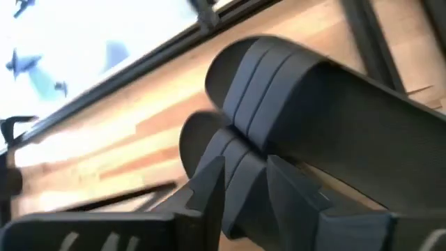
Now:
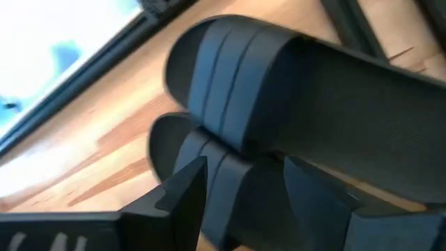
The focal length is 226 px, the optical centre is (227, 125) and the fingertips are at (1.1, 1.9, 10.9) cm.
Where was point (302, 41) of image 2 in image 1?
[329, 66]
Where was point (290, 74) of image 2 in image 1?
[314, 92]
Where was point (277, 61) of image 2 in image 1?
[303, 79]
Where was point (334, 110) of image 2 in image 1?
[348, 128]
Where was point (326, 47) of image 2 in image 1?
[350, 74]
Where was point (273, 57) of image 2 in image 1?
[301, 75]
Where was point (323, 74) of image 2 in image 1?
[344, 96]
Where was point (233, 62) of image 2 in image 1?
[267, 76]
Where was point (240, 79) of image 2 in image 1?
[271, 89]
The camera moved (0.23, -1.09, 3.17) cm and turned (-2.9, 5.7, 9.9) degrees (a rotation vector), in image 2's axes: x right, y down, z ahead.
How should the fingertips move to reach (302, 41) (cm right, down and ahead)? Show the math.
In image 1: (329, 66)
Lens distortion: small
With the camera's turn undone = (329, 66) rotated by (2.9, -5.7, -9.9) degrees = (292, 42)
Disparity in x = 292 - 302 = -10 px
Pixels from centre = 292 - 227 = 65 px
Depth = (focal length × move right - pixels from centre × move ahead) / disparity = (226 × 0.23 - 65 × 3.17) / (-10) = (51.98 - 206.05) / (-10) = -154.07 / (-10) = 15.4 cm
Right of the camera = (x - centre x) × depth / focal length = (302 - 227) × 15.4 / 226 = 5.1 cm
Down from the camera = (y - centre y) × depth / focal length = (41 - 125) × 15.4 / 226 = -5.7 cm
Offset = (right, down, depth) - fingertips = (5.1, -5.7, 15.4) - (1.1, 1.9, 10.9) = (4.0, -7.6, 4.5) cm
Between the fingers? no
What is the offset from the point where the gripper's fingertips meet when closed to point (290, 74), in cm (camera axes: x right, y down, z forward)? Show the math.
In image 1: (314, 92)
Lens distortion: small
With the camera's turn undone = (314, 92) rotated by (2.9, -5.7, -9.9) degrees = (282, 69)
Disparity in x = 282 - 290 = -8 px, too small to triangulate
Depth ≈ 15.7 cm
Right of the camera = (x - centre x) × depth / focal length = (290 - 227) × 15.7 / 226 = 4.4 cm
Down from the camera = (y - centre y) × depth / focal length = (74 - 125) × 15.7 / 226 = -3.5 cm
Offset = (right, down, depth) - fingertips = (4.4, -3.5, 15.7) - (1.1, 1.9, 10.9) = (3.3, -5.4, 4.8) cm
Between the fingers? no
